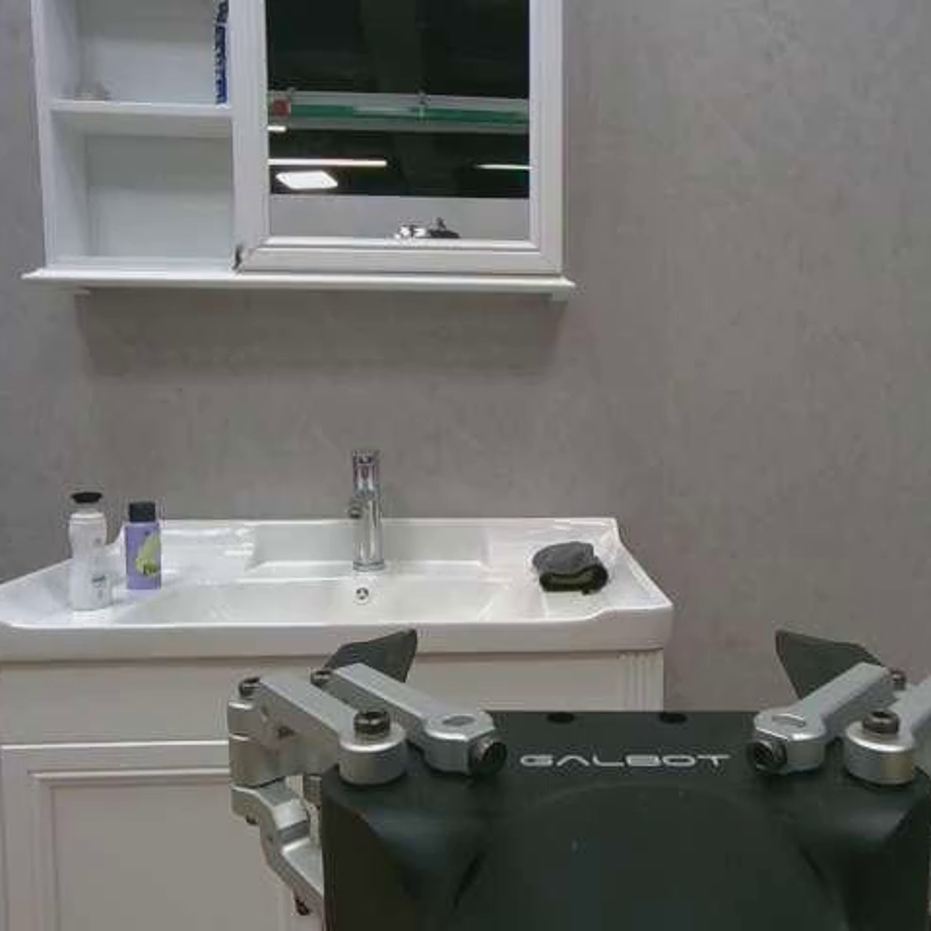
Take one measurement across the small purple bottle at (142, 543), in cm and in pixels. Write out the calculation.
True span ≈ 12.1 cm
Opposite edges: (142, 501), (142, 588)
Span in the image = 588 - 501 = 87 px
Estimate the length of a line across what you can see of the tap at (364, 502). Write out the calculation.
True span ≈ 18.9 cm
Opposite edges: (362, 450), (367, 570)
Span in the image = sqrt((367 - 362)^2 + (570 - 450)^2) = 120 px
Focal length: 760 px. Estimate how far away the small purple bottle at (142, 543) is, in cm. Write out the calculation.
Distance = focal length * true span / span in the image = 760 * 12.1 / 87 = 105.7 cm
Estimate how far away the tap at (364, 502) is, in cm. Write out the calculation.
Distance = focal length * true span / span in the image = 760 * 18.9 / 120 = 119.7 cm
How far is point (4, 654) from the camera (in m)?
0.774
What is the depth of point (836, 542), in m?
1.310
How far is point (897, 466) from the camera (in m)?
1.305
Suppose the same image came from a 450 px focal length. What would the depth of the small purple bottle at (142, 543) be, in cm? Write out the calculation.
Distance = focal length * true span / span in the image = 450 * 12.1 / 87 = 62.6 cm
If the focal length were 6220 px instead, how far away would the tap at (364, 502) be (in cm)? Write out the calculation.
Distance = focal length * true span / span in the image = 6220 * 18.9 / 120 = 979.6 cm
